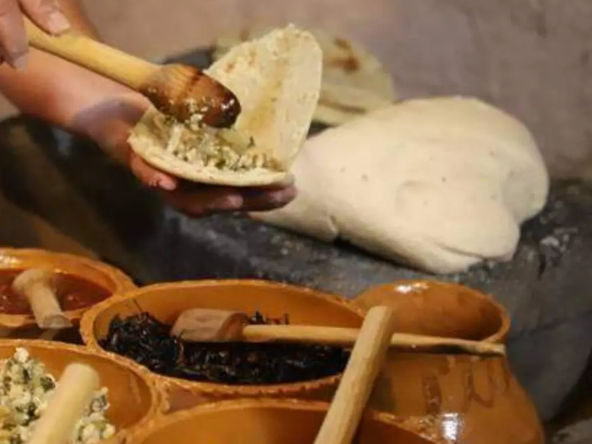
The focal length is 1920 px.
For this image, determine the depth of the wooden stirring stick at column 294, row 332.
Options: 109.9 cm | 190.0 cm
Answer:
109.9 cm
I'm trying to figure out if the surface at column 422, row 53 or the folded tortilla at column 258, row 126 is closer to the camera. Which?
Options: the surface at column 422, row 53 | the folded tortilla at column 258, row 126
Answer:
the folded tortilla at column 258, row 126
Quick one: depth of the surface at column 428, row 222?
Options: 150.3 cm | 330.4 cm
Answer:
150.3 cm
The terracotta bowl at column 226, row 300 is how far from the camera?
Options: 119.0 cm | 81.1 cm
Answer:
119.0 cm
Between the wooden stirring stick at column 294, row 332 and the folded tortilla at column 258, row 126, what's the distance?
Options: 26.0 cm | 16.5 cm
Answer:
26.0 cm
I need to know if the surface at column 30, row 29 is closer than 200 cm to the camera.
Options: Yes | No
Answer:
Yes
